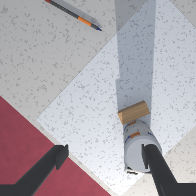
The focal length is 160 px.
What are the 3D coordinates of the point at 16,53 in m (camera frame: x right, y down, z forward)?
(-0.188, -0.106, 0.400)

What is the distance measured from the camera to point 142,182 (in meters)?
0.387

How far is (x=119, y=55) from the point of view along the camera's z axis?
1.188ft

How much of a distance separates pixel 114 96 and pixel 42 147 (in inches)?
42.94

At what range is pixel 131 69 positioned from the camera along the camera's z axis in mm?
361

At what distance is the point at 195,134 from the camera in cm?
35.4

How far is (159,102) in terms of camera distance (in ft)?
1.177

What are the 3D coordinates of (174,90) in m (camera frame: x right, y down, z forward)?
(0.182, -0.018, 0.350)

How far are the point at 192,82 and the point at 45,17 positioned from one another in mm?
374

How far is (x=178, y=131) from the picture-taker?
359 millimetres

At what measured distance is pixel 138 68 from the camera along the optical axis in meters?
0.358

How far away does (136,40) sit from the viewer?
1.155ft

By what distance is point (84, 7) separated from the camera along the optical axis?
36.4cm

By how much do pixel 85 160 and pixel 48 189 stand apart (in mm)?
1133

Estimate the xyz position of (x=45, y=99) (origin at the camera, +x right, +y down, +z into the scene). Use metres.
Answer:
(-0.123, 0.004, 0.402)

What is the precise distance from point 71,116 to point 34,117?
0.300ft
